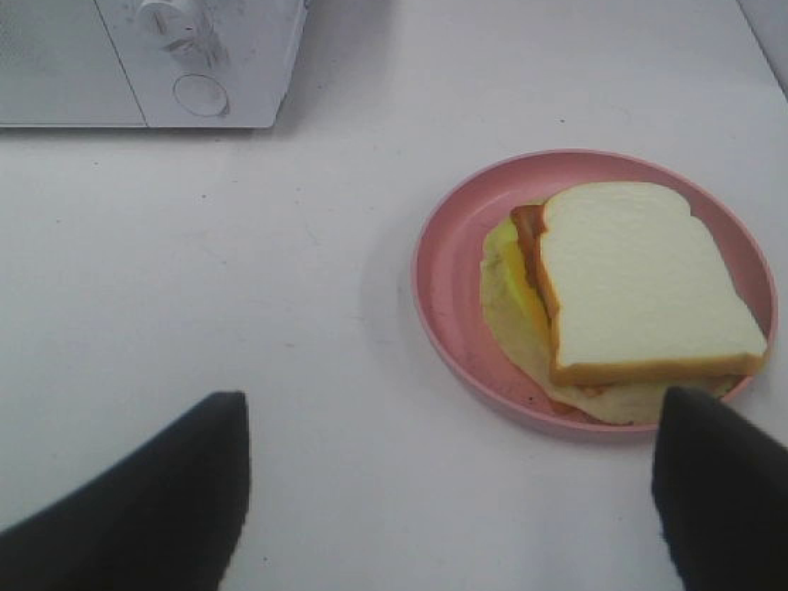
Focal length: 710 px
Query: Measured only along the gripper's pointing direction, how far away from the fingertips is the pink plate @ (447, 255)? [centimetres]
Result: around 31.7cm
Query: the round button @ (200, 94) less than 90cm from the end effector fingertips
Answer yes or no.
Result: yes
Query: The sandwich closer than 12cm to the fingertips? Answer yes or no.
Result: no
